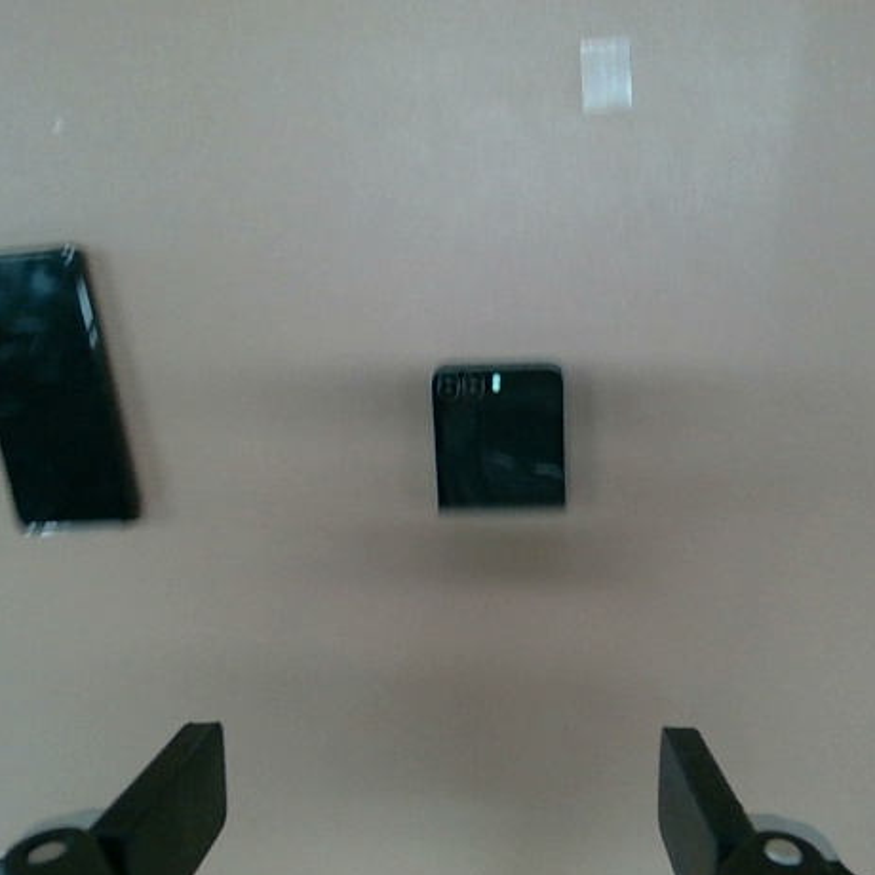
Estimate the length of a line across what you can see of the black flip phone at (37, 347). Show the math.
Physical span ≈ 15.4 cm
Edges: (13, 251), (81, 521)
Apparent span = √((81 − 13)² + (521 − 251)²) = 278 px
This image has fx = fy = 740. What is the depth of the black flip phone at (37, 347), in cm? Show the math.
Distance from the camera = focal length × physical span / apparent span = 740 × 15.4 / 278 = 41.0 cm
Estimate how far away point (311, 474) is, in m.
0.426
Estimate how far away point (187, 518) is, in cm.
43.8
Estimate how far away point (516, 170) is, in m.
0.374
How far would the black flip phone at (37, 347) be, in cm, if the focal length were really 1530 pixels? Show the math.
Distance from the camera = focal length × physical span / apparent span = 1530 × 15.4 / 278 = 84.8 cm
